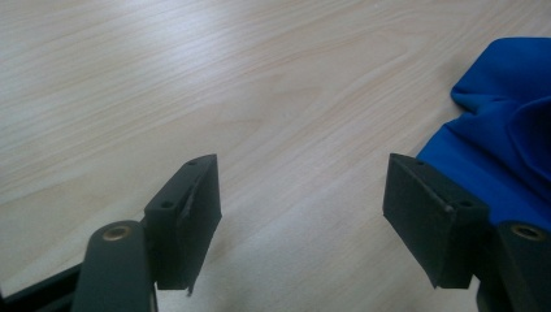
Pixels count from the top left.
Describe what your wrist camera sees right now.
A pale wood-grain surface fills most of the view. A crumpled piece of bright blue fabric lies at the right edge, partly out of frame. Two dark gripper fingers reach in from the bottom, spread apart with nothing between them.
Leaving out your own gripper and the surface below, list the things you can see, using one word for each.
Cloth
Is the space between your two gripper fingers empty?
Yes, it's empty.
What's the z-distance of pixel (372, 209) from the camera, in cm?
around 12.8 centimetres
